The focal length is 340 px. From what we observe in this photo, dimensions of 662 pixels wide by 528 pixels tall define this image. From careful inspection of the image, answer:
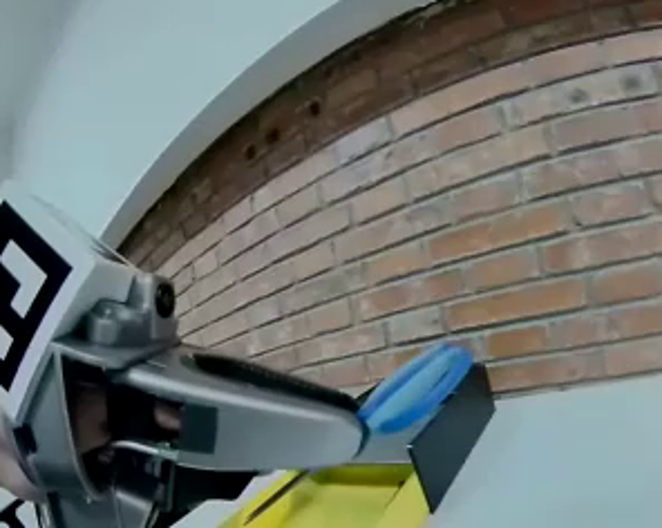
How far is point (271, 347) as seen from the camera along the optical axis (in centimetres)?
81.9

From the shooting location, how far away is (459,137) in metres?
0.526

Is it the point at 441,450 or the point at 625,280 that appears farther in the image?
the point at 625,280

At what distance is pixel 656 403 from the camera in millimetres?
257

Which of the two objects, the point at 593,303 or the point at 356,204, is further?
the point at 356,204

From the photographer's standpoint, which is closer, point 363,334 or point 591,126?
point 591,126

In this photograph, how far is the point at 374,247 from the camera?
62.8 cm

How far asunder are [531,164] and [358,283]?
0.362 meters

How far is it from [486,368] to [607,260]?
0.246 metres

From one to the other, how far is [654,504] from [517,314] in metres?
0.353

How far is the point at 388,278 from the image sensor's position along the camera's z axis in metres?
0.612

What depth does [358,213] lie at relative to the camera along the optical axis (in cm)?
64.6

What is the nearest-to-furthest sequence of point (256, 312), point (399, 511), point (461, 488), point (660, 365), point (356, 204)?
point (399, 511) < point (461, 488) < point (660, 365) < point (356, 204) < point (256, 312)

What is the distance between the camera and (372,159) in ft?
2.057

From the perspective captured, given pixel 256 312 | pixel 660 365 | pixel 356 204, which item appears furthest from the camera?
pixel 256 312

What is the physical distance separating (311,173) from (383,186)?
167 millimetres

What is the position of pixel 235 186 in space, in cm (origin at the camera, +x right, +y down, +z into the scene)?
(-22.3, -18.0, 86.0)

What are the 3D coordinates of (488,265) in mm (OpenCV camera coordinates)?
(239, -7, 496)

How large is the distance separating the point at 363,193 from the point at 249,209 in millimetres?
308

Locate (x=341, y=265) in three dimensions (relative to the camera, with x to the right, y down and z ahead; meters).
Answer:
(0.018, 0.002, 0.677)

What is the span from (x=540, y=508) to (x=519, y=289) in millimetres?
341

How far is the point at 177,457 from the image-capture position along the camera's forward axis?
0.122 metres

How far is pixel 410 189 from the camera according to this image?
581 mm
